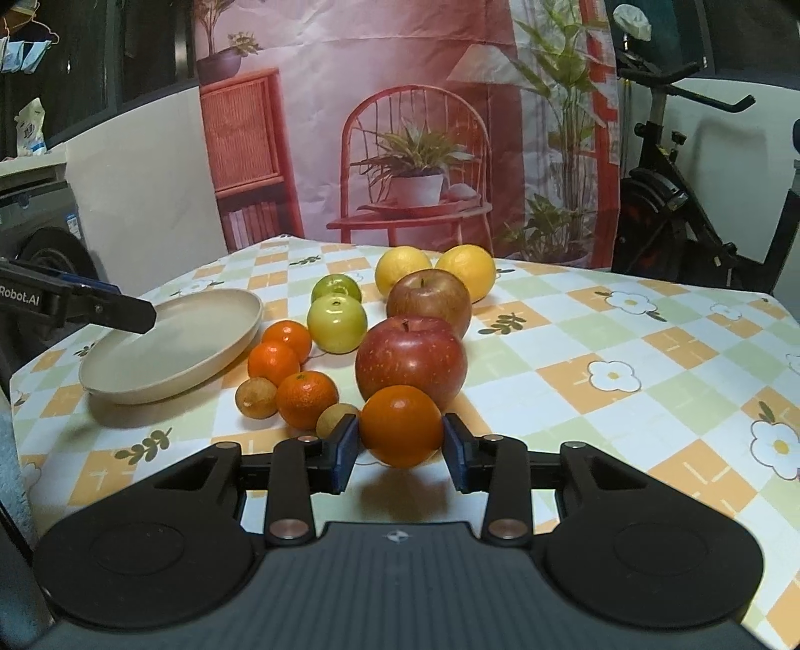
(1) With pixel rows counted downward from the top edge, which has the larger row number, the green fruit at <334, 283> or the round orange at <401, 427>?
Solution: the round orange
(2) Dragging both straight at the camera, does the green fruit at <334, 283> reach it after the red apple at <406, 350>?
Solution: yes
